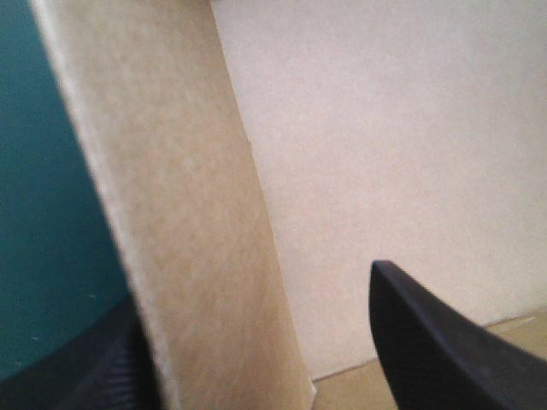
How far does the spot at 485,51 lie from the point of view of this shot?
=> ~18.7cm.
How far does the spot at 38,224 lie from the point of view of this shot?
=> ~17.4cm.
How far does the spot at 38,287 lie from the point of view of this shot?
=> ~17.8cm.
